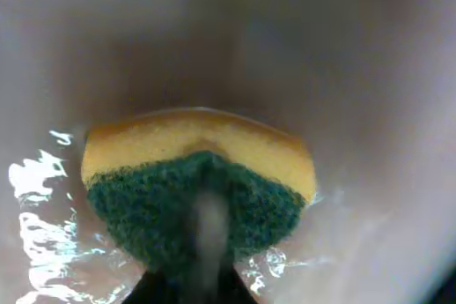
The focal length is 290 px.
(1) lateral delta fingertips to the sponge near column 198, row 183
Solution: Right 0.1 in
